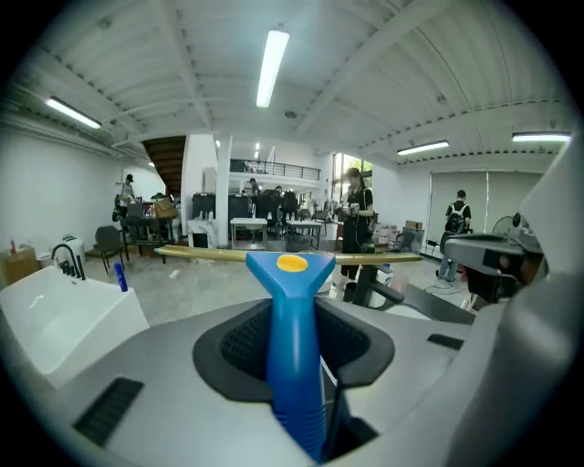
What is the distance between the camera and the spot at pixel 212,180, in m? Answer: 4.022
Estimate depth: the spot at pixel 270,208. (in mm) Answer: 3431
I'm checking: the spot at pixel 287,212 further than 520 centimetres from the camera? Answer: No
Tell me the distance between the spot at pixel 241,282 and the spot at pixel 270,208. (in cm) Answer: 195.5
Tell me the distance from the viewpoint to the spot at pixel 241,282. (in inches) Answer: 82.4
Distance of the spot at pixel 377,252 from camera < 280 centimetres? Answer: No
